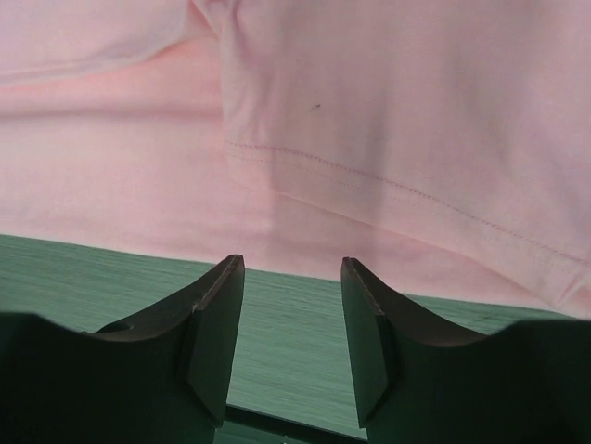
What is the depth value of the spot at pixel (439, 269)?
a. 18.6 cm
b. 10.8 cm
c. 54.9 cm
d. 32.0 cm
a
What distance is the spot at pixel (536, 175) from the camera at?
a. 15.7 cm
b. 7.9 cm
a
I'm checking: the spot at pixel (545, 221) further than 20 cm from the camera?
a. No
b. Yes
a
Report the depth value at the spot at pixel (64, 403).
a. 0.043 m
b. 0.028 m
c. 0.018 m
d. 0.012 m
a
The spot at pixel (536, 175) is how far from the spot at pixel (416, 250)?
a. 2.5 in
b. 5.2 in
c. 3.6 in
a
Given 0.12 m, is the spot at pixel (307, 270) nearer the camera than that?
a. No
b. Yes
a
